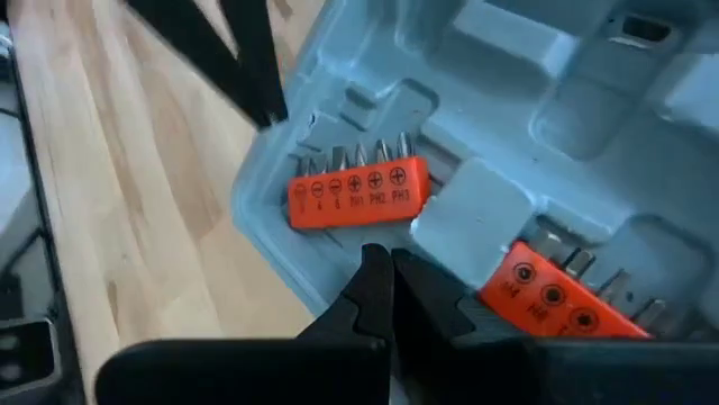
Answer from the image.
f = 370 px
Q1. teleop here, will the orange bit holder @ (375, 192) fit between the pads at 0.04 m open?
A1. yes

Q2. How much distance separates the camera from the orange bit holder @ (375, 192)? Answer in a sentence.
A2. The z-distance from the camera to the orange bit holder @ (375, 192) is 11 cm.

